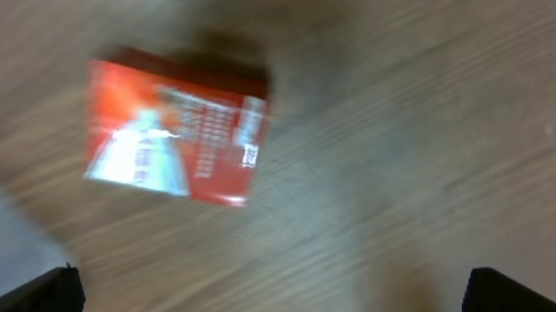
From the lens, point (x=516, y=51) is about 22.1 cm away.
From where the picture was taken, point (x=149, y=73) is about 18.7 cm away.
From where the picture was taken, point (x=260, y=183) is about 25.6 cm away.
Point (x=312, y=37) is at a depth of 21.1 cm.
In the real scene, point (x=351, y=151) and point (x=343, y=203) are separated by 3.9 cm, point to point.
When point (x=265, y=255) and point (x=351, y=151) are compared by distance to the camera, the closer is point (x=351, y=151).
